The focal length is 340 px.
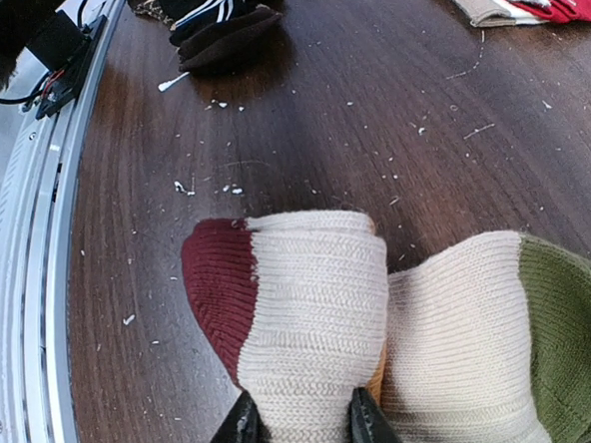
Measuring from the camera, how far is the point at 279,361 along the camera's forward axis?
7.9 centimetres

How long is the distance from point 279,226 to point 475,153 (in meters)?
0.10

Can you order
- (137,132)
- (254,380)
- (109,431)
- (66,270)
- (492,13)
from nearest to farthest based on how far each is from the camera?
(254,380) → (109,431) → (492,13) → (66,270) → (137,132)

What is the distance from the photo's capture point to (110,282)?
163 millimetres

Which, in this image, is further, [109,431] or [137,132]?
[137,132]

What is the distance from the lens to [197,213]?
16.3 centimetres

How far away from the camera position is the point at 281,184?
155mm

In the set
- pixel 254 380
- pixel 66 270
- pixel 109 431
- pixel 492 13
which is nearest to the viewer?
pixel 254 380

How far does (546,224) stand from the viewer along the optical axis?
10.9cm

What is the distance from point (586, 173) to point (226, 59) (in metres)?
0.21

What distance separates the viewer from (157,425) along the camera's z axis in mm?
122

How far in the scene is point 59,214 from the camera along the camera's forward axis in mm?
205

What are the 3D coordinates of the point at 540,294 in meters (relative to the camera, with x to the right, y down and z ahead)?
(0.077, 0.023, 0.085)

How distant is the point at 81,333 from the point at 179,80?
18.1 cm

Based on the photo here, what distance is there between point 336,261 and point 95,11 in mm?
613

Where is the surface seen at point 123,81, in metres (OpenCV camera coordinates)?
(-0.152, -0.124, 0.256)

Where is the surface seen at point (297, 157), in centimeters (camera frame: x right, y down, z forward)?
(0.1, -3.0, 15.8)

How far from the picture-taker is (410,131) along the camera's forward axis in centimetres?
14.5

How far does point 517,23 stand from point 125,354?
28.6cm

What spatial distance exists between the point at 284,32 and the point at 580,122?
0.624 ft

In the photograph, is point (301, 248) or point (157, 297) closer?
point (301, 248)

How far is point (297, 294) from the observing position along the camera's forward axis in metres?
0.09
